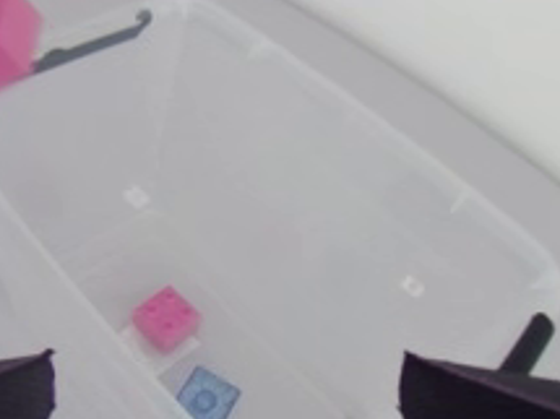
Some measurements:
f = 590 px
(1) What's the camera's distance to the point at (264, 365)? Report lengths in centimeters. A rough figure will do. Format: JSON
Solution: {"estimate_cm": 39}
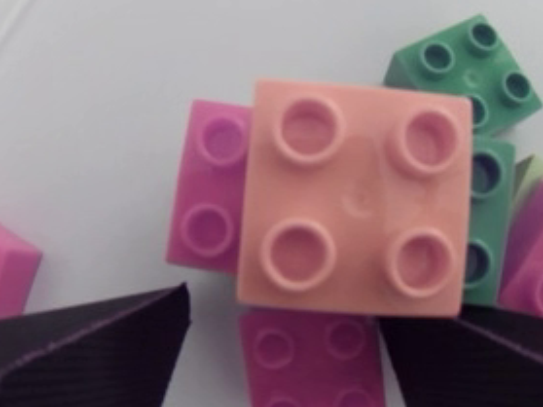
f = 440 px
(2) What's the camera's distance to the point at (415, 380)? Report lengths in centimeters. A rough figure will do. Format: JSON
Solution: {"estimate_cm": 8}
